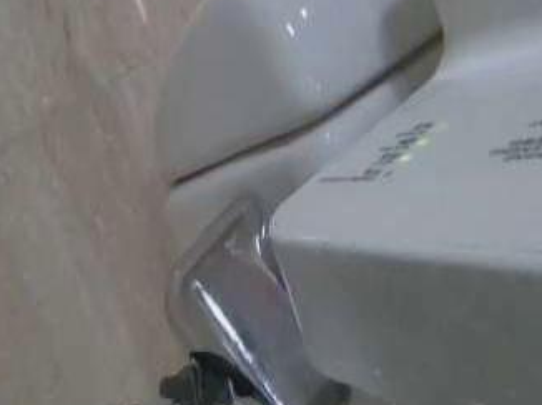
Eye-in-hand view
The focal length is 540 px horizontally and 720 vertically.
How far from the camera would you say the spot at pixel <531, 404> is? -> That's 115 mm.
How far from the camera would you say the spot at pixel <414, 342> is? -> That's 131 mm.
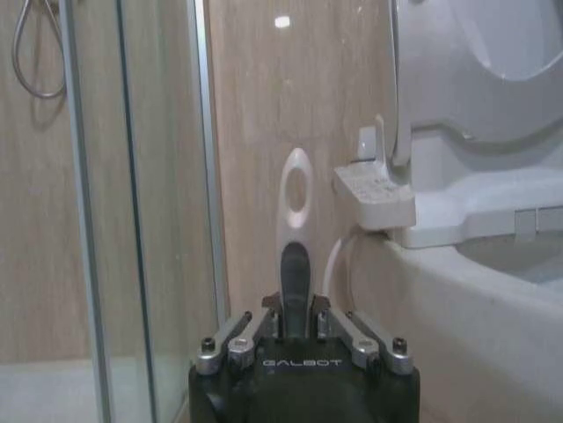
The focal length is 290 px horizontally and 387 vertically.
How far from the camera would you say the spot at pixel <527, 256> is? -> That's 423 mm.
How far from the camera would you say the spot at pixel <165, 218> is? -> That's 609 mm.
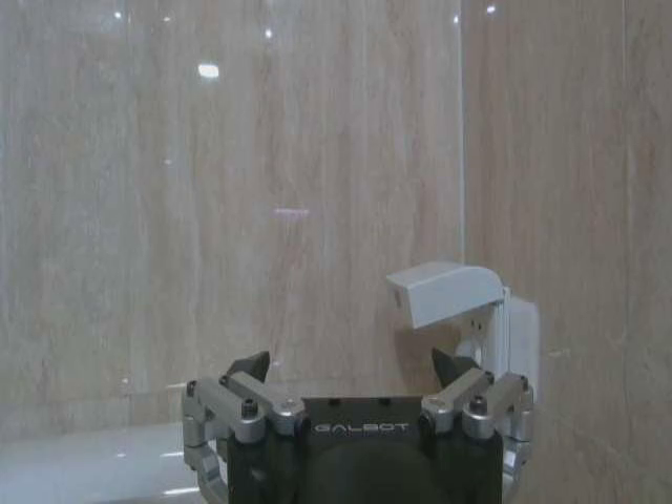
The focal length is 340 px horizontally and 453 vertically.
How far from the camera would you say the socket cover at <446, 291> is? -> That's 360 mm.
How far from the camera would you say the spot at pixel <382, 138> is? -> That's 449 mm.
